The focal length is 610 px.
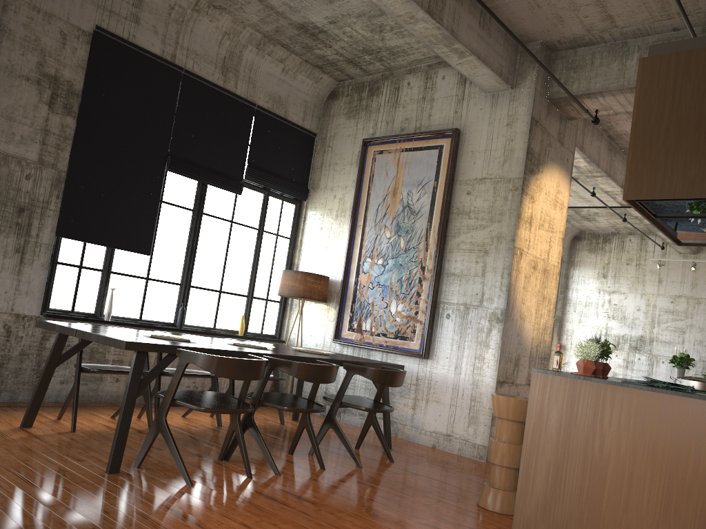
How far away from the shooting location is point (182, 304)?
827cm

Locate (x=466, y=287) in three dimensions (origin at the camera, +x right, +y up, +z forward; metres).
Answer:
(1.46, -0.04, 7.85)

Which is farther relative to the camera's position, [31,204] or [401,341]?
[401,341]

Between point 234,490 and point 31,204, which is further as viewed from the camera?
point 31,204

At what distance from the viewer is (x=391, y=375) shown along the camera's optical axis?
245 inches

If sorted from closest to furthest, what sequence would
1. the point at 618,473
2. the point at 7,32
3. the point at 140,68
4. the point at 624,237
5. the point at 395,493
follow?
the point at 618,473
the point at 395,493
the point at 7,32
the point at 140,68
the point at 624,237

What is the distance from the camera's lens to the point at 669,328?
16.5 metres

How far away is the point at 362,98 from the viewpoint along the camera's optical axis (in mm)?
9535

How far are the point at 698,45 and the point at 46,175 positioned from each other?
6.37 metres

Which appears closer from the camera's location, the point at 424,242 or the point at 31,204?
the point at 31,204

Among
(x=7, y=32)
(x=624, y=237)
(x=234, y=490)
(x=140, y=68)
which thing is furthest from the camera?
(x=624, y=237)

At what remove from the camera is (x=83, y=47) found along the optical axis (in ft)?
23.1

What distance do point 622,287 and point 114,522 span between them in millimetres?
16520

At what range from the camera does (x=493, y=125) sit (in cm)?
796

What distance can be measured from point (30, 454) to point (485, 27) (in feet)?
21.1

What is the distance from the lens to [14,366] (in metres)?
6.70

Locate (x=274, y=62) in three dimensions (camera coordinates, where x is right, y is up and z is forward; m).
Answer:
(-1.18, 3.31, 9.10)

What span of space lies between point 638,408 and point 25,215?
627 centimetres

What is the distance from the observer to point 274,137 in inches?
368

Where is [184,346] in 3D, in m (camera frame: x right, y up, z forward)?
(-1.39, -0.52, 5.03)

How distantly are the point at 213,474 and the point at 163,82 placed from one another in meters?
5.21

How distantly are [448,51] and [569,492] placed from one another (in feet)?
16.6

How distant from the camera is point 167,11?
7.80 meters
